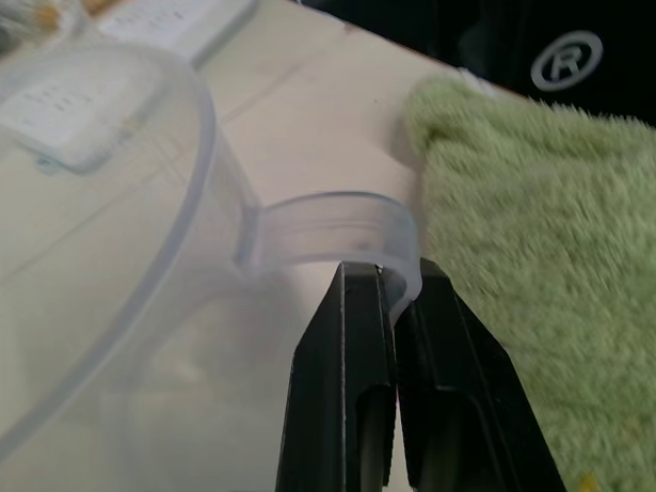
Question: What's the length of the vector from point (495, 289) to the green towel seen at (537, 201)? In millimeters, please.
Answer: It's about 26 millimeters.

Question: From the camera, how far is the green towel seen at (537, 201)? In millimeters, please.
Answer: Depth: 113 millimeters.

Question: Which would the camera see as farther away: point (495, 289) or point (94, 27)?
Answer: Point (94, 27), it's more distant.

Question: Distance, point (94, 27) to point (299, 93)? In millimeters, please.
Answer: The distance is about 189 millimeters.

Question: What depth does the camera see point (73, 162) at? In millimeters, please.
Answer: Maybe 249 millimeters.

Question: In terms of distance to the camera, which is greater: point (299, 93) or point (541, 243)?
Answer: That would be point (299, 93).

